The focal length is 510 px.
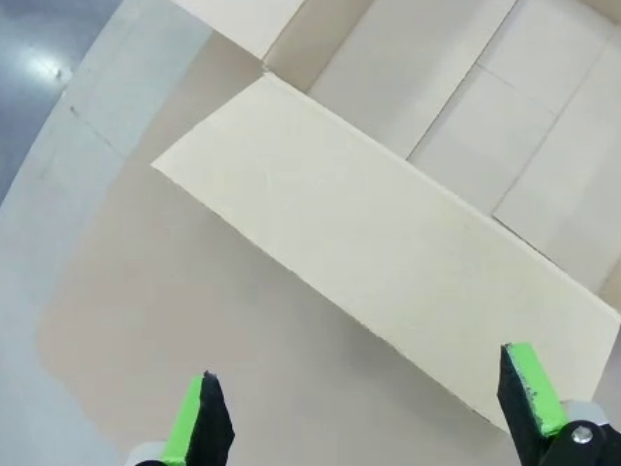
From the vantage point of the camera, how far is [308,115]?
38.5 centimetres

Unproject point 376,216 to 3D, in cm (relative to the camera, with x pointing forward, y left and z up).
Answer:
(34.3, -4.5, 1.1)

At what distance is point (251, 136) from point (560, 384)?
10.96 inches

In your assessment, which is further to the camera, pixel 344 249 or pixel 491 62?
pixel 491 62

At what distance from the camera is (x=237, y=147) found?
0.36 metres

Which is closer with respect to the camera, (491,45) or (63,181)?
(491,45)

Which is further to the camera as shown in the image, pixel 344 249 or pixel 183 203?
pixel 183 203

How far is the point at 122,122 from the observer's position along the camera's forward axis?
1.60 meters

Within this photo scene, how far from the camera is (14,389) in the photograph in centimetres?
172.0

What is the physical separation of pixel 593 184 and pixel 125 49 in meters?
1.62

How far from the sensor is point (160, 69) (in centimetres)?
156.4

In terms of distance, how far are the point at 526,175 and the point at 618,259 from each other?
0.391ft

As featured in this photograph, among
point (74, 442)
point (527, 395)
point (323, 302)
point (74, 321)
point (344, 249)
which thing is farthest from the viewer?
point (74, 442)

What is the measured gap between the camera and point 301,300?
0.49m

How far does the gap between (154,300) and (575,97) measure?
485 mm

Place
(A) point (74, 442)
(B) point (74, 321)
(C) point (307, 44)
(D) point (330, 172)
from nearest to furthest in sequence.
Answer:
(D) point (330, 172) < (C) point (307, 44) < (B) point (74, 321) < (A) point (74, 442)

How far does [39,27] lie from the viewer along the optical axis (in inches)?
69.43

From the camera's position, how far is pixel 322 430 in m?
0.48

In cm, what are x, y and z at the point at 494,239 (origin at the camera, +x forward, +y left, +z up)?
(34.7, -13.2, -0.5)

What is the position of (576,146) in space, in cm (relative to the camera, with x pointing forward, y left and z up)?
(42.1, -24.8, 8.0)

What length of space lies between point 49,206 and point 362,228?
167.4 centimetres

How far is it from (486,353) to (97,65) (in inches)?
68.99

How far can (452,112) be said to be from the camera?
1.495 ft
